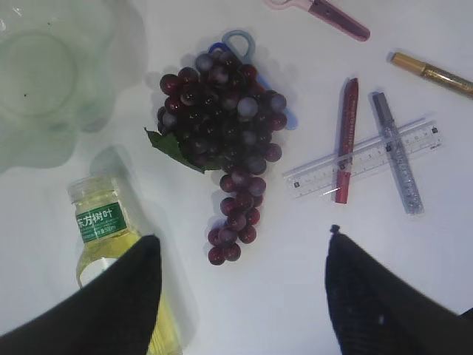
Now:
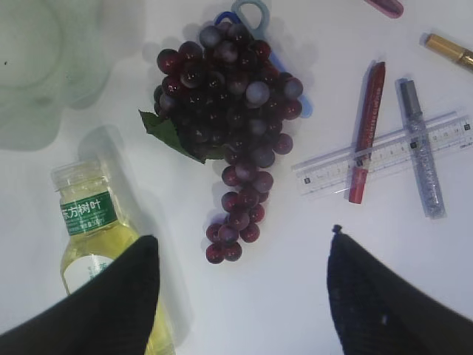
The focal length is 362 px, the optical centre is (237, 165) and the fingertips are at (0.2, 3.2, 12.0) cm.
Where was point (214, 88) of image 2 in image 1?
[210, 105]
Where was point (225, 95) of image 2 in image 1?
[219, 111]
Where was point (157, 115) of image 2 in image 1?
[160, 133]
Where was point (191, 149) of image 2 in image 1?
[192, 159]
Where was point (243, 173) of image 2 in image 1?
[238, 179]
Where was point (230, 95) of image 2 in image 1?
[223, 111]
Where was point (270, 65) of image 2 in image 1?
[257, 84]
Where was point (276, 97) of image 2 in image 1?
[264, 111]
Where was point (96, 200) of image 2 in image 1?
[108, 209]
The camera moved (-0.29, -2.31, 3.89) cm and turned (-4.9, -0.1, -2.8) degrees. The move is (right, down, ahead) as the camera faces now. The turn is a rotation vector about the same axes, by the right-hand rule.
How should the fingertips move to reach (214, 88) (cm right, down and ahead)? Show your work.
In image 1: (210, 105)
Lens distortion: small
With the camera's turn undone = (210, 105) rotated by (4.9, 0.1, 2.8) degrees = (214, 71)
Shift in y = 71 - 88 = -17 px
Pixels from centre = 71 - 165 = -94 px
Depth = (focal length · move down - pixels from centre · move ahead) / shift = (362 · (-2.31) - (-94) · 3.89) / (-17) = (-836.22 - (-365.66)) / (-17) = -470.56 / (-17) = 27.7 cm
Right of the camera = (x - centre x) · depth / focal length = (214 - 237) · 27.7 / 362 = -1.8 cm
Down from the camera = (y - centre y) · depth / focal length = (88 - 165) · 27.7 / 362 = -5.9 cm
Offset = (right, down, depth) - fingertips = (-1.8, -5.9, 27.7) - (0.2, 3.2, 12.0) = (-2.0, -9.1, 15.7) cm
If I closed now, would that point be between the fingertips? no
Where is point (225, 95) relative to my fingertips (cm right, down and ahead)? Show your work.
In image 1: (219, 111)
Lens distortion: small
With the camera's turn undone = (219, 111) rotated by (4.9, 0.1, 2.8) degrees = (223, 78)
Shift in y = 78 - 95 = -17 px
Pixels from centre = 78 - 165 = -87 px
Depth = (focal length · move down - pixels from centre · move ahead) / shift = (362 · (-2.31) - (-87) · 3.89) / (-17) = (-836.22 - (-338.43)) / (-17) = -497.79 / (-17) = 29.3 cm
Right of the camera = (x - centre x) · depth / focal length = (225 - 237) · 29.3 / 362 = -1.0 cm
Down from the camera = (y - centre y) · depth / focal length = (95 - 165) · 29.3 / 362 = -5.7 cm
Offset = (right, down, depth) - fingertips = (-1.0, -5.7, 29.3) - (0.2, 3.2, 12.0) = (-1.2, -8.9, 17.3) cm
If I closed now, would that point be between the fingertips? no
